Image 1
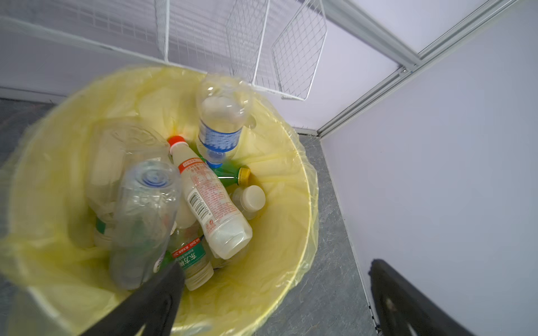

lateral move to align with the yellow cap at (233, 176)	Left: 3 inches
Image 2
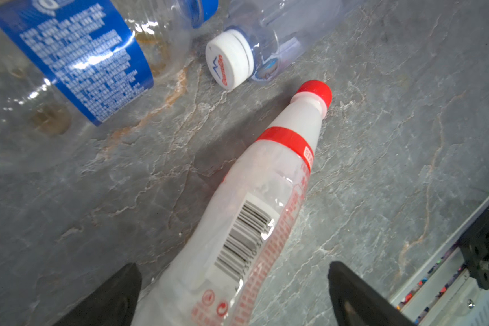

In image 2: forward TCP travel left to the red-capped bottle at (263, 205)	1 inch
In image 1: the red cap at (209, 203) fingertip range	7 inches
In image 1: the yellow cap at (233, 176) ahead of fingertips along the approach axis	10 inches
